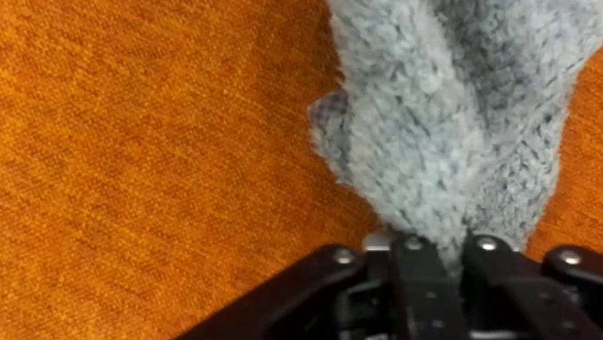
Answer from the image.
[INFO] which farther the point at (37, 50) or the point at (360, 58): point at (37, 50)
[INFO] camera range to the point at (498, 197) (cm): 16.3
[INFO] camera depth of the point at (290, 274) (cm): 11.4
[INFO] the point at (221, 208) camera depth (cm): 19.6
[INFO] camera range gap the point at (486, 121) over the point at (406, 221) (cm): 2.1
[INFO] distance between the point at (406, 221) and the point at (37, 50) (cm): 15.5
